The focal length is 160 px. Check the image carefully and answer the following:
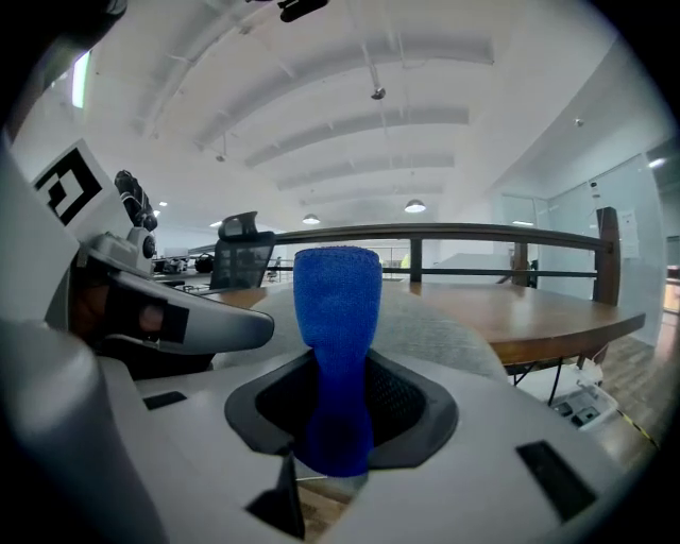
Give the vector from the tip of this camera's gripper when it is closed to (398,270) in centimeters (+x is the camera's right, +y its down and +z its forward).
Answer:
(28.9, -6.7, 65.2)

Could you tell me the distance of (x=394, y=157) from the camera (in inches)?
131.43

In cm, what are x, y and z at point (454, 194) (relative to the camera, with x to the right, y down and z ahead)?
(297.6, -206.1, 348.4)

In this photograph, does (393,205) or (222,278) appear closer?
(222,278)

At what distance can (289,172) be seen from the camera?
4013 mm

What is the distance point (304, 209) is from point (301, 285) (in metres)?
6.288

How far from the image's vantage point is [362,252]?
3.66 inches

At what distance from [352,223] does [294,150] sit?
3725mm

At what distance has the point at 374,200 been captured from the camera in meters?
5.091

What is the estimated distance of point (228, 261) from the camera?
866 millimetres

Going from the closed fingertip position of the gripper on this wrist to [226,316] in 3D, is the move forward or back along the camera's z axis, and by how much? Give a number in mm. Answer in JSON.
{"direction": "back", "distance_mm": 21}

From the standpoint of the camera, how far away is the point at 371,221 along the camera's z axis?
20.307 ft

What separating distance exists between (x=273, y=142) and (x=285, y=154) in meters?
0.428

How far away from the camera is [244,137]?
2.526 m

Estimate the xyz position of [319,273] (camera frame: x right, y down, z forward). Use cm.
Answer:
(-1.2, 0.0, 9.1)

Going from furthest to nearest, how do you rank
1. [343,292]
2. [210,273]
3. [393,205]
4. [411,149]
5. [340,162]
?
[393,205], [340,162], [411,149], [210,273], [343,292]

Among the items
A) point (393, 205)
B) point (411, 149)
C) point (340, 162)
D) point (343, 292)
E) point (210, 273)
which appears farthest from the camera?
point (393, 205)

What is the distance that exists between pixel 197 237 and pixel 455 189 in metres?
9.125

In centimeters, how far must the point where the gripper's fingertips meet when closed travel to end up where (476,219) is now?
393.3

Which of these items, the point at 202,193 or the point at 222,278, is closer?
the point at 222,278

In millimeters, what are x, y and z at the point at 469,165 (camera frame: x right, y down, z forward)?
(2678, -2262, 2461)

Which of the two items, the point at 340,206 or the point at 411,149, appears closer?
the point at 411,149

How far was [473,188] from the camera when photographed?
8.341ft

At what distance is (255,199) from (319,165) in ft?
7.499

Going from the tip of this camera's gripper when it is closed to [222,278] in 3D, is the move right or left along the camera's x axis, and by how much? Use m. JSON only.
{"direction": "left", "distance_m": 0.707}

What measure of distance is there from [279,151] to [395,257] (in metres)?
5.473

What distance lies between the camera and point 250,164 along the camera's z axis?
3453mm
